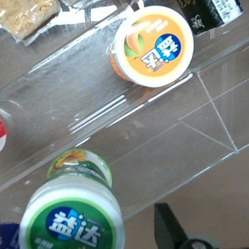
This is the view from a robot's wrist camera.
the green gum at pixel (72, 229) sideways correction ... left: 0.2 cm
